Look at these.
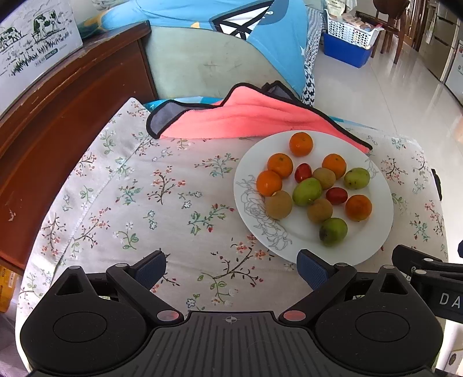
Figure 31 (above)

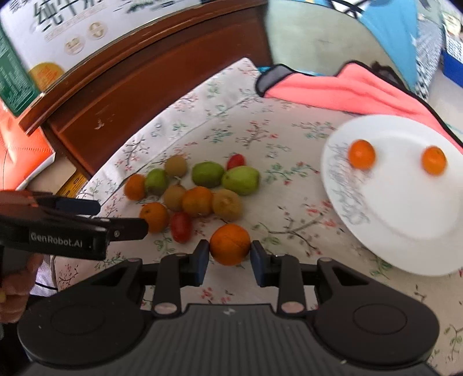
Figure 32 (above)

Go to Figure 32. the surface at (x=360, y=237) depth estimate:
14.0 cm
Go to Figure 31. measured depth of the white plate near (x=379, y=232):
20.6 cm
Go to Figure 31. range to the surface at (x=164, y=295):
20.2 cm
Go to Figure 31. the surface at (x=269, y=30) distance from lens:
26.6 cm
